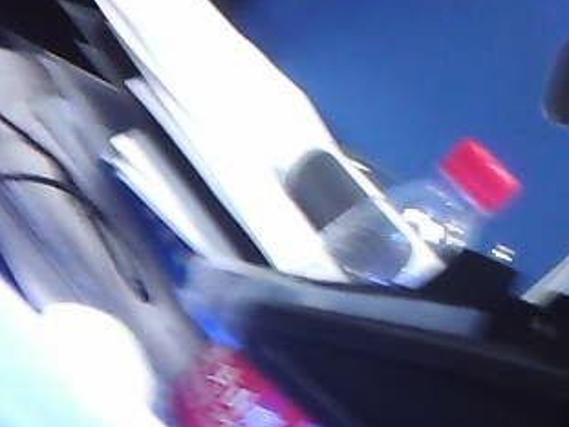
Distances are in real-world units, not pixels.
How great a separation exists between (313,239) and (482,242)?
0.765 feet

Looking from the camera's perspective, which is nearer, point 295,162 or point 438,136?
point 295,162

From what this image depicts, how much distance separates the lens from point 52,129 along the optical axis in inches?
20.28

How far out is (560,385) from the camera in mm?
150

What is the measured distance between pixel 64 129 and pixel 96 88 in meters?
0.065

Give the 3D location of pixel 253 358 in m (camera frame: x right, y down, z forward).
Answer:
(-0.005, 0.026, 0.149)

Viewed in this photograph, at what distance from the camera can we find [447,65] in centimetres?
65.9

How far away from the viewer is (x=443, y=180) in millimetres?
372

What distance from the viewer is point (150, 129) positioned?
48.2 cm

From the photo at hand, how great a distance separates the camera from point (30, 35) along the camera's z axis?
2.032ft

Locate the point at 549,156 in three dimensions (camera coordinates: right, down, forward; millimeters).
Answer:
(208, -45, 636)

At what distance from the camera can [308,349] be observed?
0.148 meters

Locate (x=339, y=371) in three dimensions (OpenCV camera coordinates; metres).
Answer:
(0.010, 0.028, 0.149)

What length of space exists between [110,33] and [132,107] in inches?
1.80

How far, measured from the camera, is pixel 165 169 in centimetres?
47.0

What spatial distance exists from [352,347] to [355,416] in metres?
0.012

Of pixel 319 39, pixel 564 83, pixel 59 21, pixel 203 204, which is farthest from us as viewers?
pixel 319 39

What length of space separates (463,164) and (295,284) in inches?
8.71

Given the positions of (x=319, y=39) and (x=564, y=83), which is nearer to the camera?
(x=564, y=83)

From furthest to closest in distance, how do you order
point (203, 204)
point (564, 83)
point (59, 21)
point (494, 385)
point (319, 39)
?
point (319, 39) → point (59, 21) → point (203, 204) → point (564, 83) → point (494, 385)

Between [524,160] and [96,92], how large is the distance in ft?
1.065

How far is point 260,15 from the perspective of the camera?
705 mm

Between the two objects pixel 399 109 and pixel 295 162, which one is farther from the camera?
pixel 399 109
